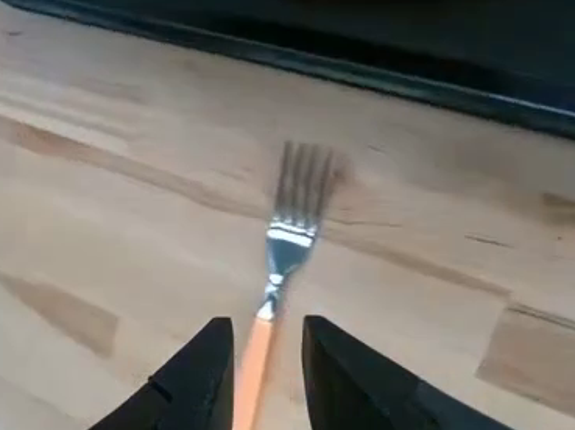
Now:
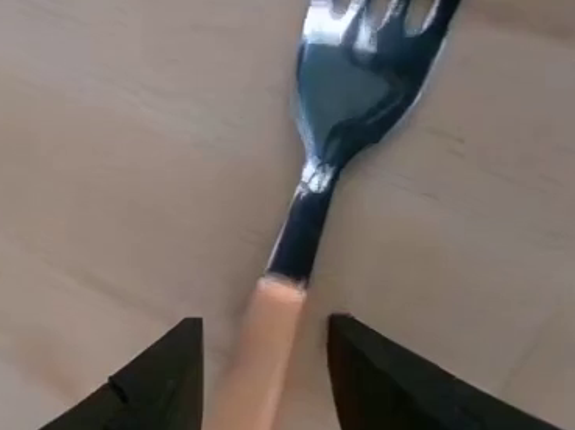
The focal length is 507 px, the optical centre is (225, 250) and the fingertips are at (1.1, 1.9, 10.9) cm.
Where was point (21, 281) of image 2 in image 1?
[131, 333]
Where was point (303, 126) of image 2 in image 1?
[270, 260]
